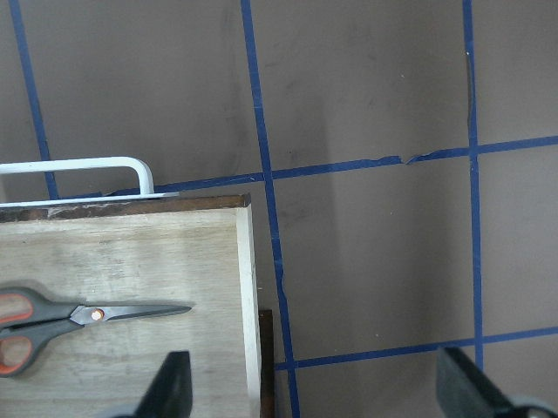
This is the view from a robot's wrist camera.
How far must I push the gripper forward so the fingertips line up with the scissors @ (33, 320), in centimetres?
Around 18.1 centimetres
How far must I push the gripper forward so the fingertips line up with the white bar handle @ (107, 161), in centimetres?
Around 15.9 centimetres
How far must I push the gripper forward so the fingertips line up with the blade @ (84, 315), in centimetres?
Around 18.6 centimetres
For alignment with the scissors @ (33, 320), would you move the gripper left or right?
Left
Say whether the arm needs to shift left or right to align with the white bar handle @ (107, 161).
Left
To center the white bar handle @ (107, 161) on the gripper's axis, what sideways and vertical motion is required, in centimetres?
14.6 centimetres left; 8.1 centimetres up
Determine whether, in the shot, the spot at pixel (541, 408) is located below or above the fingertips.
Below
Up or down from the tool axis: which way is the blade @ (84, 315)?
Down
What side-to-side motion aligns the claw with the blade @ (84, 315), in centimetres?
18.3 centimetres left
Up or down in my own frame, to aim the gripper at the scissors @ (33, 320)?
Down
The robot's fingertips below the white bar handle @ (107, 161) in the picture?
Yes
